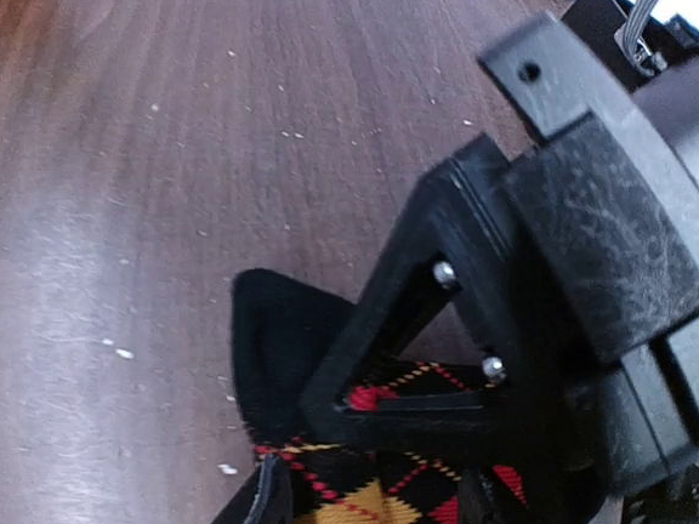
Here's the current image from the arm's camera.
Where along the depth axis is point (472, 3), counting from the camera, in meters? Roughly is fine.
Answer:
Looks like 0.26 meters.
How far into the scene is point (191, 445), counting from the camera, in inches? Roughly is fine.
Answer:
Roughly 5 inches.
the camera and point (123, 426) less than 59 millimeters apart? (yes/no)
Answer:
No.
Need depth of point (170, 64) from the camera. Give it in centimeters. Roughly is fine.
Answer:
Its depth is about 16 centimeters.
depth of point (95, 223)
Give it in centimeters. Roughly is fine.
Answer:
Estimated at 13 centimeters.
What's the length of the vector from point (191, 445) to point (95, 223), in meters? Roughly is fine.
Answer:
I'd say 0.09 meters.
